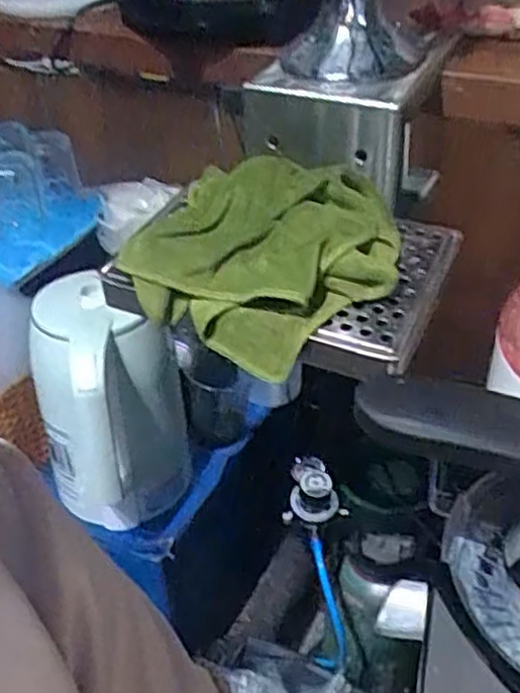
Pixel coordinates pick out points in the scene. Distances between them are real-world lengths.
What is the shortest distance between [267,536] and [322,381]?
250 millimetres

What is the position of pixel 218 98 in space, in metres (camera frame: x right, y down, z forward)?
(-0.048, -0.284, 0.834)

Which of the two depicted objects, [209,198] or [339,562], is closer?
[209,198]

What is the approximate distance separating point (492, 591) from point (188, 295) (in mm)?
264

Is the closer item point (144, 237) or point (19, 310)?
point (144, 237)

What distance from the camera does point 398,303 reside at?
0.489 meters

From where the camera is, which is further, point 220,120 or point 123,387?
point 220,120

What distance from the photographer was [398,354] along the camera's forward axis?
0.456 meters

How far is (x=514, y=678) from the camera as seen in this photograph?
0.305 metres

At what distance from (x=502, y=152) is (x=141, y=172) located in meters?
0.489

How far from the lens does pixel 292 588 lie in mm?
994

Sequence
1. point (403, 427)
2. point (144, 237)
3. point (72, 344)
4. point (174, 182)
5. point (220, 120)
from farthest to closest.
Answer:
1. point (174, 182)
2. point (220, 120)
3. point (72, 344)
4. point (144, 237)
5. point (403, 427)

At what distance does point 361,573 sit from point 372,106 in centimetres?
58.8

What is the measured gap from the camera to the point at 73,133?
1033mm

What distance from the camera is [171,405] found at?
85.2 centimetres

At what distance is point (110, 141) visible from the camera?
100.1 cm

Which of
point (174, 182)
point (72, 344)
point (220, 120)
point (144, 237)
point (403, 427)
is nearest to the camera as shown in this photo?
point (403, 427)

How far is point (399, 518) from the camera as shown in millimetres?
802

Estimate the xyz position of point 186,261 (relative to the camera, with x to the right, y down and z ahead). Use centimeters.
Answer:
(-5.1, -5.9, 50.0)

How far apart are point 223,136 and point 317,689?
688 mm

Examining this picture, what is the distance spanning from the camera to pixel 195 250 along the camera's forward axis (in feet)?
1.642

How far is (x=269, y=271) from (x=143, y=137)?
1.800 feet

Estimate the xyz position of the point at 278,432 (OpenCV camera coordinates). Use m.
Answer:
(0.024, 0.116, 0.967)
